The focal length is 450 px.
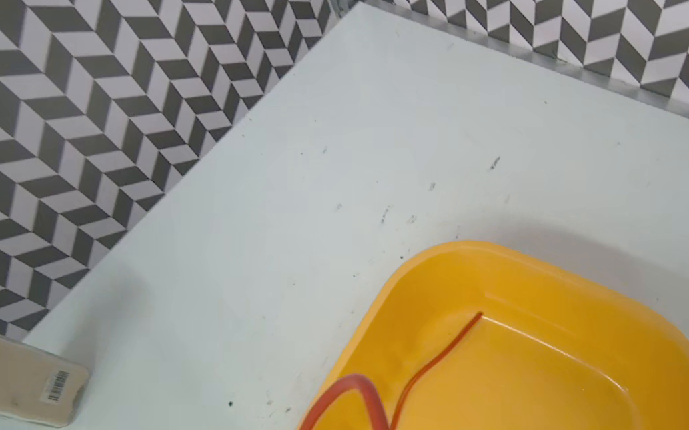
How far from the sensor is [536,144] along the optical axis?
355 millimetres

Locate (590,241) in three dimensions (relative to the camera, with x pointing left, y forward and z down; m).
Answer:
(-0.173, 0.296, 0.018)

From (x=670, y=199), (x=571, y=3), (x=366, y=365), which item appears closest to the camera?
(x=366, y=365)

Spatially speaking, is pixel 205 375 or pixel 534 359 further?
pixel 205 375

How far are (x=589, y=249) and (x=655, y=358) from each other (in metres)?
0.102

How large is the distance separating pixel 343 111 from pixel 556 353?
0.943ft

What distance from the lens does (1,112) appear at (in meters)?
0.380

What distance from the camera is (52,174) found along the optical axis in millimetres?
418

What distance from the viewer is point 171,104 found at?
47.0cm

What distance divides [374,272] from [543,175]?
14.9cm

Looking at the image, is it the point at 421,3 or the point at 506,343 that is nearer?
the point at 506,343

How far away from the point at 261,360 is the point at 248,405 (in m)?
0.030

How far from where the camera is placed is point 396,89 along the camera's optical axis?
1.443ft

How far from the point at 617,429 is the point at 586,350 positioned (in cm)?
4.2

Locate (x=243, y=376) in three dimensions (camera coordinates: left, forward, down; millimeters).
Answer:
(71, 317, 110)

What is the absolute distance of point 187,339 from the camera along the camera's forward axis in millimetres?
350

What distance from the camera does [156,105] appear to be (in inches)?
18.15

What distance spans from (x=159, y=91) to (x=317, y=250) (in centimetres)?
22.6

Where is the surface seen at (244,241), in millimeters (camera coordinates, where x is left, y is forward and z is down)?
(82, 389, 24)

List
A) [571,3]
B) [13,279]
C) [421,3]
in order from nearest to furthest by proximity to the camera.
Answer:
[571,3]
[13,279]
[421,3]

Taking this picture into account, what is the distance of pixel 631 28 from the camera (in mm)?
338

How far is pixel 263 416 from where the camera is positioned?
296 mm

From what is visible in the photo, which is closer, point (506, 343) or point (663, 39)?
point (506, 343)
